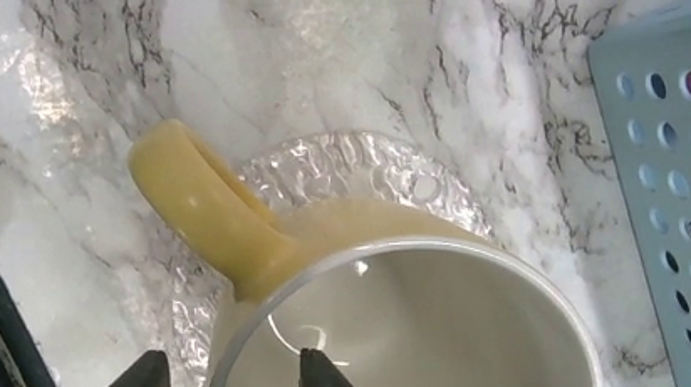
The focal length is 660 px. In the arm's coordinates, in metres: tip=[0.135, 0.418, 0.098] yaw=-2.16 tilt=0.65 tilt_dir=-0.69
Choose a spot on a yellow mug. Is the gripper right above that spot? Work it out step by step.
Yellow mug: pixel (457, 361)
Where the gripper would land: (234, 367)
Error right in the picture ≈ 0.062 m
Error up in the picture ≈ -0.012 m
Picture right, in the arm's axes = (cos(yaw), sin(yaw)) = (cos(-2.16), sin(-2.16)) = (-0.556, -0.831)
Picture up, in the arm's axes = (-sin(yaw), cos(yaw)) = (0.831, -0.556)
Move = error right × picture right + error up × picture up = 0.062 × (-0.556, -0.831) + (-0.012) × (0.831, -0.556) = (-0.044, -0.045) m
New position = tip + move = (0.135, 0.418) + (-0.044, -0.045) = (0.091, 0.373) m
Distance to move = √((-0.044)² + (-0.045)²) = 0.063 m
Lined up (within 0.02 m)? 0.063 ≥ 0.02, so no
